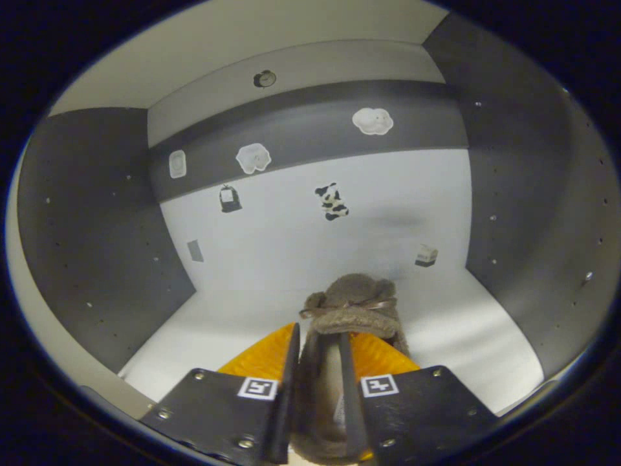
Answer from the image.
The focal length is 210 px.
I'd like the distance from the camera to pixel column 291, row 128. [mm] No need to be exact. It's about 229 mm away.
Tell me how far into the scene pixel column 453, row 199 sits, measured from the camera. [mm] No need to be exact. Estimated at 228 mm.
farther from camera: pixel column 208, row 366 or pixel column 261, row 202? Looks like pixel column 261, row 202.
